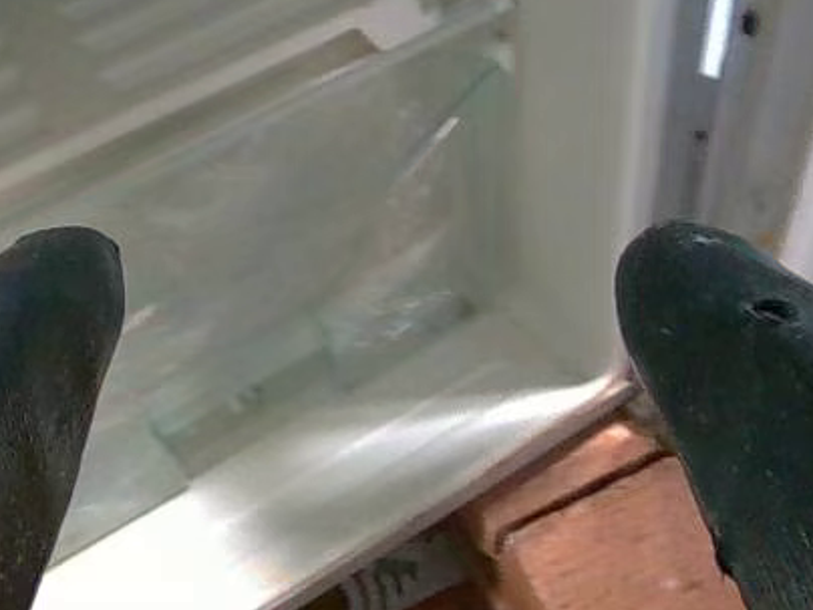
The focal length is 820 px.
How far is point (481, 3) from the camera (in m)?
0.361
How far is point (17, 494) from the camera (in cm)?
6.9
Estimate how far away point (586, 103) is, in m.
0.359
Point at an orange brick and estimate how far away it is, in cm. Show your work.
Pixel: (618, 447)
Edge pixels: (470, 537), (639, 432)
Apparent size = √((639 - 470)² + (537 - 432)²) = 199 px
Real size ≈ 12.1 cm
Distance = focal length × real size / apparent size = 820 × 12.1 / 199 = 49.9 cm
